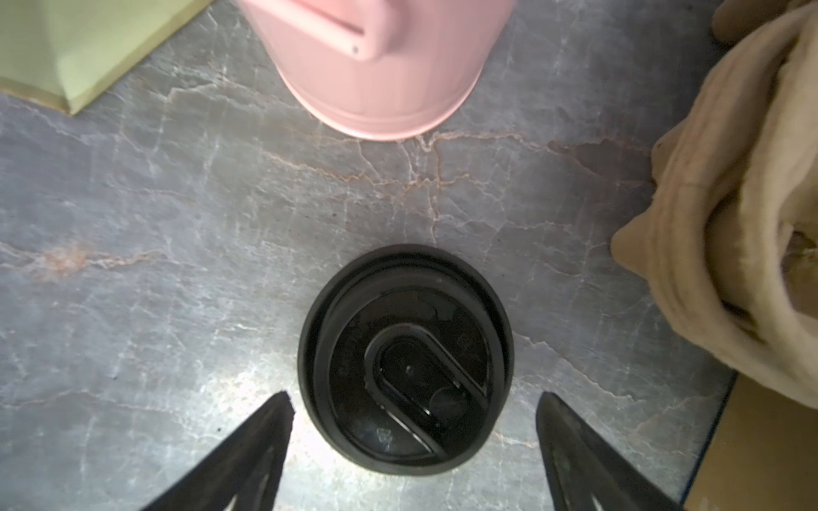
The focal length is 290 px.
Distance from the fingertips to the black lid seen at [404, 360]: two centimetres.
